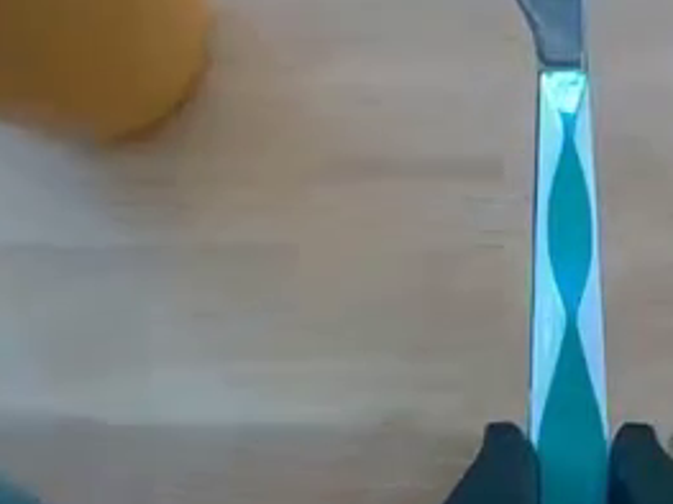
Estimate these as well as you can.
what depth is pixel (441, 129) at Approximately 8.1 inches.
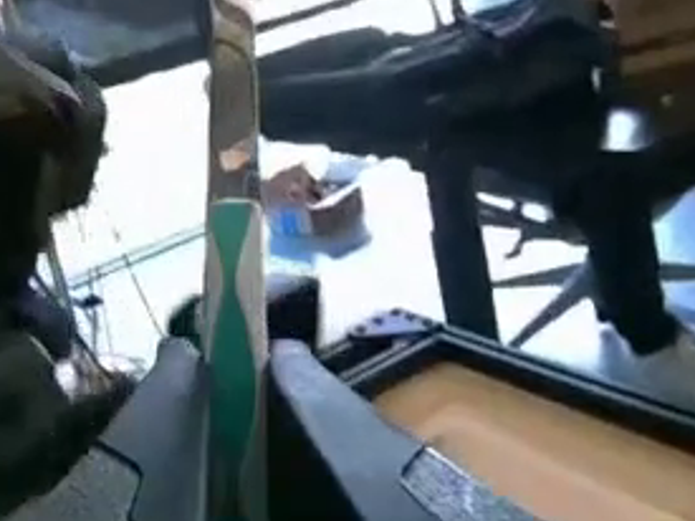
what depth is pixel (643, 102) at Approximately 49.8 inches.
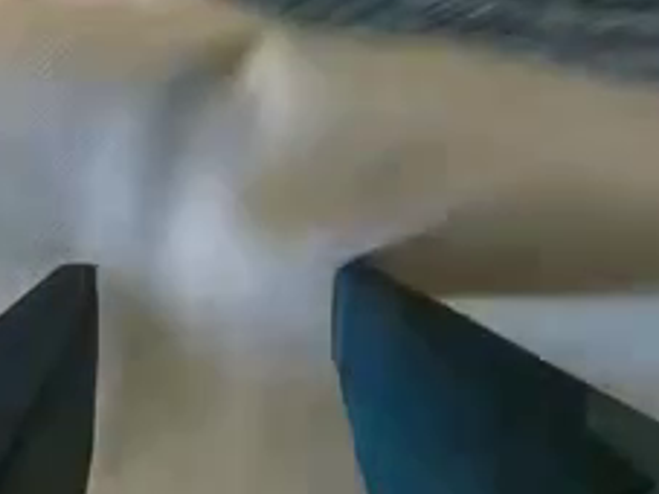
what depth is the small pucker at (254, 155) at Approximately 4.7 inches.
